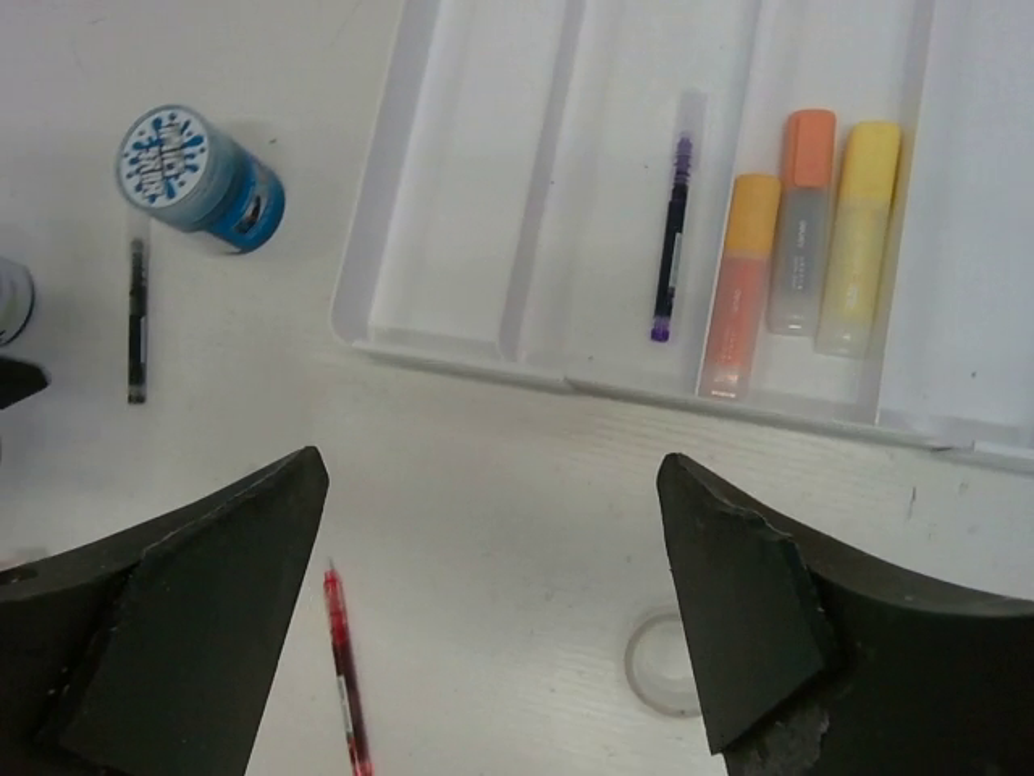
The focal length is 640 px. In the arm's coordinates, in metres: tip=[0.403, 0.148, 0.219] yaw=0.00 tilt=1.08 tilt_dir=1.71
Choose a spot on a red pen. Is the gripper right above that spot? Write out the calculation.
Red pen: pixel (332, 581)
Spot straight below the gripper: (594, 493)
Offset right in the picture ≈ -0.152 m
Offset up in the picture ≈ -0.051 m
Picture right, in the arm's axes = (cos(yaw), sin(yaw)) = (cos(0.00), sin(0.00)) = (1.000, 0.000)
Picture up, in the arm's axes = (-sin(yaw), cos(yaw)) = (0.000, 1.000)
Move = offset right × picture right + offset up × picture up = -0.152 × (1.000, 0.000) + (-0.051) × (0.000, 1.000) = (-0.152, -0.051) m
New position = tip + move = (0.403, 0.148) + (-0.152, -0.051) = (0.251, 0.097) m
Distance to move = √((-0.152)² + (-0.051)²) = 0.160 m
Lined up (within 0.02 m)? 0.160 ≥ 0.02, so no
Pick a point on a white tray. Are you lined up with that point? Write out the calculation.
White tray: pixel (504, 249)
Spot straight below the gripper: (594, 493)
Offset right in the picture ≈ -0.050 m
Offset up in the picture ≈ 0.140 m
Picture right, in the arm's axes = (cos(yaw), sin(yaw)) = (cos(0.00), sin(0.00)) = (1.000, 0.000)
Picture up, in the arm's axes = (-sin(yaw), cos(yaw)) = (0.000, 1.000)
Move = offset right × picture right + offset up × picture up = -0.050 × (1.000, 0.000) + 0.140 × (0.000, 1.000) = (-0.050, 0.140) m
New position = tip + move = (0.403, 0.148) + (-0.050, 0.140) = (0.353, 0.288) m
Distance to move = √((-0.050)² + 0.140²) = 0.149 m
Lined up (within 0.02 m)? 0.149 ≥ 0.02, so no
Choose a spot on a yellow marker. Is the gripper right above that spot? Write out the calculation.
Yellow marker: pixel (874, 144)
Spot straight below the gripper: (594, 493)
Offset right in the picture ≈ 0.144 m
Offset up in the picture ≈ 0.171 m
Picture right, in the arm's axes = (cos(yaw), sin(yaw)) = (cos(0.00), sin(0.00)) = (1.000, 0.000)
Picture up, in the arm's axes = (-sin(yaw), cos(yaw)) = (0.000, 1.000)
Move = offset right × picture right + offset up × picture up = 0.144 × (1.000, 0.000) + 0.171 × (0.000, 1.000) = (0.144, 0.171) m
New position = tip + move = (0.403, 0.148) + (0.144, 0.171) = (0.547, 0.319) m
Distance to move = √(0.144² + 0.171²) = 0.224 m
Lined up (within 0.02 m)? 0.224 ≥ 0.02, so no
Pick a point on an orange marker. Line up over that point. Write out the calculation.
Orange marker: pixel (755, 193)
Spot straight below the gripper: (594, 493)
Offset right in the picture ≈ 0.086 m
Offset up in the picture ≈ 0.150 m
Picture right, in the arm's axes = (cos(yaw), sin(yaw)) = (cos(0.00), sin(0.00)) = (1.000, 0.000)
Picture up, in the arm's axes = (-sin(yaw), cos(yaw)) = (0.000, 1.000)
Move = offset right × picture right + offset up × picture up = 0.086 × (1.000, 0.000) + 0.150 × (0.000, 1.000) = (0.086, 0.150) m
New position = tip + move = (0.403, 0.148) + (0.086, 0.150) = (0.489, 0.298) m
Distance to move = √(0.086² + 0.150²) = 0.173 m
Lined up before moving (within 0.02 m)? 0.173 ≥ 0.02, so no
